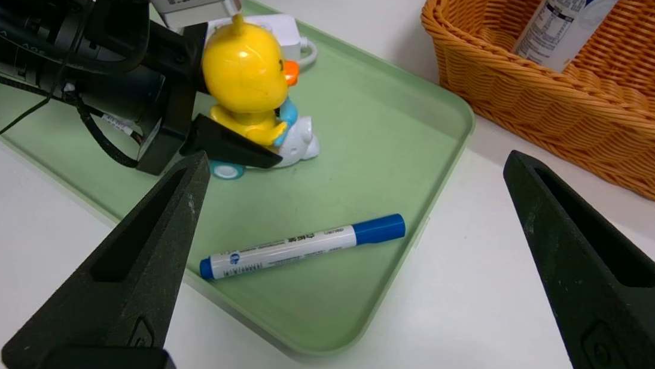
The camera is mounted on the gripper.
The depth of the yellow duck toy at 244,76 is 229 millimeters.
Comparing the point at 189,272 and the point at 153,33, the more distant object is the point at 189,272.
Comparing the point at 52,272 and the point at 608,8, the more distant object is the point at 608,8.
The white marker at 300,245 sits 266 millimeters from the camera.
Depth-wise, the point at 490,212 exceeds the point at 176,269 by 220 millimeters.
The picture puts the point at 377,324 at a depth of 259 millimeters.
